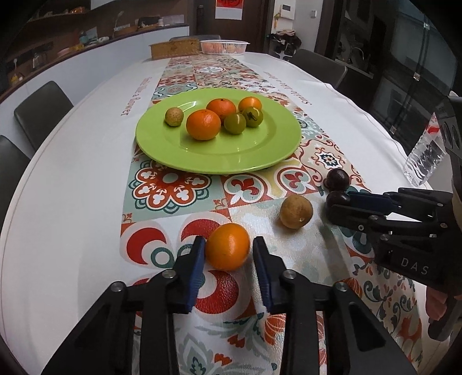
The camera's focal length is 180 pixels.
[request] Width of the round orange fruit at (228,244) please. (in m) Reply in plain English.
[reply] To grasp the round orange fruit at (228,244), the gripper must open about 0.029 metres.
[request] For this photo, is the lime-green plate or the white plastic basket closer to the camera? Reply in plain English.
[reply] Between the lime-green plate and the white plastic basket, the lens is nearest to the lime-green plate.
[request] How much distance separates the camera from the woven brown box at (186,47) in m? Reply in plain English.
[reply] From the viewpoint of this photo, the woven brown box at (186,47) is 0.650 metres away.
